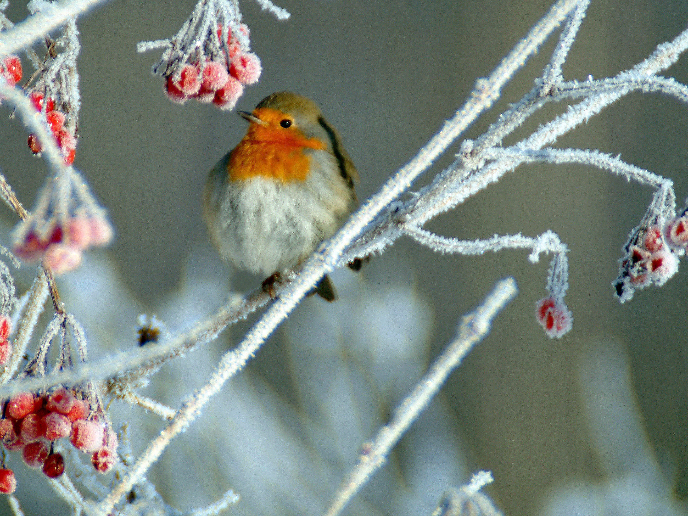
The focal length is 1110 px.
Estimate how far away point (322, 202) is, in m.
0.571
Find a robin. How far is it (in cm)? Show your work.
Position in the image: (280, 190)
Opposite edges: (262, 285), (302, 98)
Size in the image = sqrt((302 - 262)^2 + (285 - 98)^2) = 191 px
Real size ≈ 10.0 cm
Depth = focal length * real size / size in the image = 1110 * 10.0 / 191 = 58.1 cm
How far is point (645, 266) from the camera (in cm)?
33.0
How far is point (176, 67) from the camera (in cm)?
35.5
